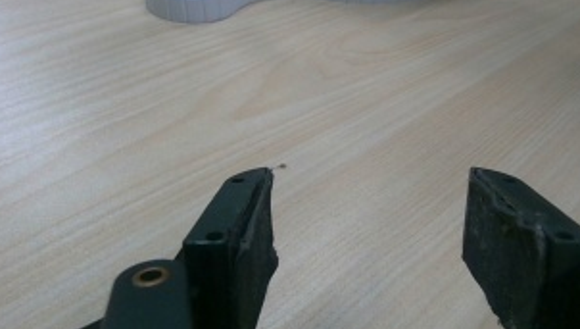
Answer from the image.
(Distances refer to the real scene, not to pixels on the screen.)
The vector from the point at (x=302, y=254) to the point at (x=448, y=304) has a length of 5.3 cm.
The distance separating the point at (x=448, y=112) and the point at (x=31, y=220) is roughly 18.8 cm.
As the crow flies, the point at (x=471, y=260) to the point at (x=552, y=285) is 2.8 cm.
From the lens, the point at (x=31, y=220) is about 15.6 cm away.
